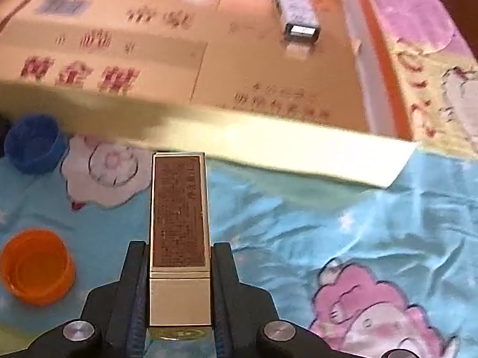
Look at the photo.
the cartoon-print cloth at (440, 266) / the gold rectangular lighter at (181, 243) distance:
13 centimetres.
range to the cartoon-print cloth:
15 centimetres.
